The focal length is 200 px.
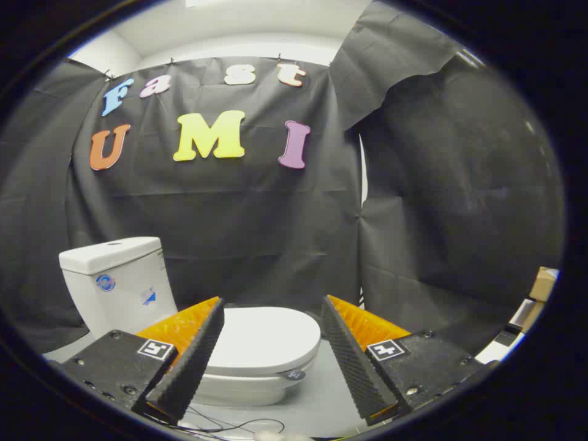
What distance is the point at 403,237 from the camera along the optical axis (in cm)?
73.5

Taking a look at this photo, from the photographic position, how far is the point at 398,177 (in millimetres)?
741

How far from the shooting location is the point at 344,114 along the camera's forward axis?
3.153 ft

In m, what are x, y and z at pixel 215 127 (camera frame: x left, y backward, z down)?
(0.424, -0.919, -0.602)

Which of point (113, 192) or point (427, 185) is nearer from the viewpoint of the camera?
point (427, 185)

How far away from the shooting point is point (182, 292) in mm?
1024

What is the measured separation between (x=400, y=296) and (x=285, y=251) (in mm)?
699

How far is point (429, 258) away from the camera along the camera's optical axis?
608mm

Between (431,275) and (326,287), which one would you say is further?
(326,287)

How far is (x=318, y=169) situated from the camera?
3.572 ft

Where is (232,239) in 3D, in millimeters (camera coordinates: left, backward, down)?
(342, -1061, 124)

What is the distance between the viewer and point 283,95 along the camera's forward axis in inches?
38.13

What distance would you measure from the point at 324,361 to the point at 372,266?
612 millimetres

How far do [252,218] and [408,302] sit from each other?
92.2 cm

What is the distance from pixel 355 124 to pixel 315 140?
26.4cm

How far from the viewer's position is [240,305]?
1120 millimetres

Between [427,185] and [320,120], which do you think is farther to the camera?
[320,120]

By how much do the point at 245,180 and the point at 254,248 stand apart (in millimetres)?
440

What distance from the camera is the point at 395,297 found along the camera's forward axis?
2.405 ft

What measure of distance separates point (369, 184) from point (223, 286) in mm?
1059

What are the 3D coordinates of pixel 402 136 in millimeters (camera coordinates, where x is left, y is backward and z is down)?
(-463, -664, -403)
